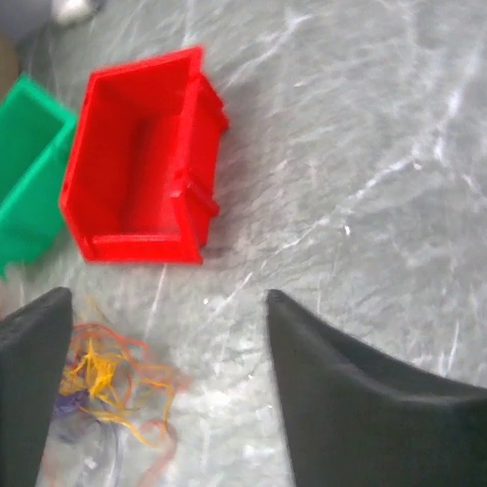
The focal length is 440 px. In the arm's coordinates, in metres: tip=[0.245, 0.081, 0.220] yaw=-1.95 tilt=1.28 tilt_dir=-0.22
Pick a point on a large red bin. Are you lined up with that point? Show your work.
Large red bin: pixel (141, 208)
Spot straight below the gripper: (305, 360)
Gap right in the picture ≈ -0.146 m
Gap up in the picture ≈ 0.154 m
Picture right, in the arm's axes = (cos(yaw), sin(yaw)) = (cos(-1.95), sin(-1.95)) = (-0.370, -0.929)
Picture up, in the arm's axes = (-sin(yaw), cos(yaw)) = (0.929, -0.370)
Move = gap right × picture right + gap up × picture up = -0.146 × (-0.370, -0.929) + 0.154 × (0.929, -0.370) = (0.197, 0.079) m
New position = tip + move = (0.245, 0.081) + (0.197, 0.079) = (0.442, 0.160) m
Length of the move = √(0.197² + 0.079²) = 0.212 m
Lined up (within 0.02 m)? 0.212 ≥ 0.02, so no
